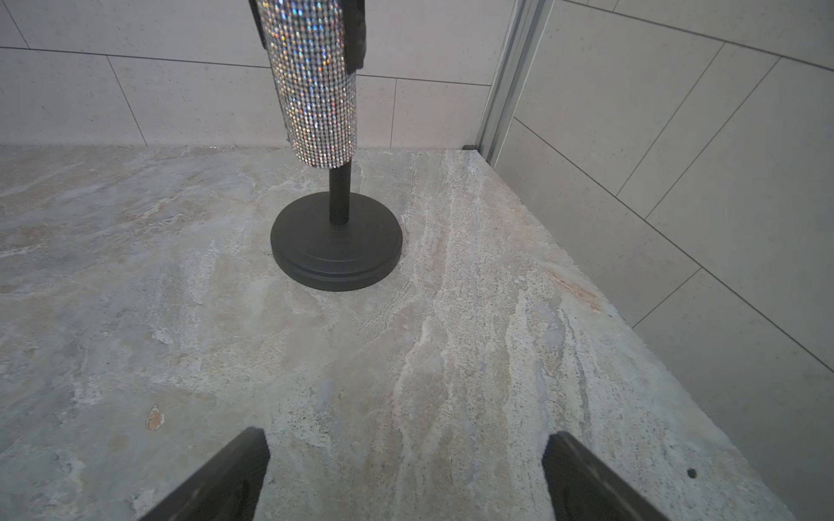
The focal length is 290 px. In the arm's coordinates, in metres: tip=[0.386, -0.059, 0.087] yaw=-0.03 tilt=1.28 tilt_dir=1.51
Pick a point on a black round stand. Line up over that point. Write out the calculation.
Black round stand: pixel (335, 244)
Where the gripper would land: (390, 502)
Offset right in the image ≈ -0.055 m
Offset up in the image ≈ 0.160 m
Image right, in the arm's axes = (cos(yaw), sin(yaw)) = (cos(-0.03), sin(-0.03)) = (1.000, -0.030)
Image up, in the arm's axes = (-sin(yaw), cos(yaw)) = (0.030, 1.000)
Move = offset right × image right + offset up × image up = -0.055 × (1.000, -0.030) + 0.160 × (0.030, 1.000) = (-0.050, 0.162) m
New position = tip + move = (0.386, -0.059) + (-0.050, 0.162) = (0.336, 0.103) m
Distance to move = √((-0.050)² + 0.162²) = 0.170 m
Lined up to begin with (within 0.02 m)? 0.170 ≥ 0.02, so no
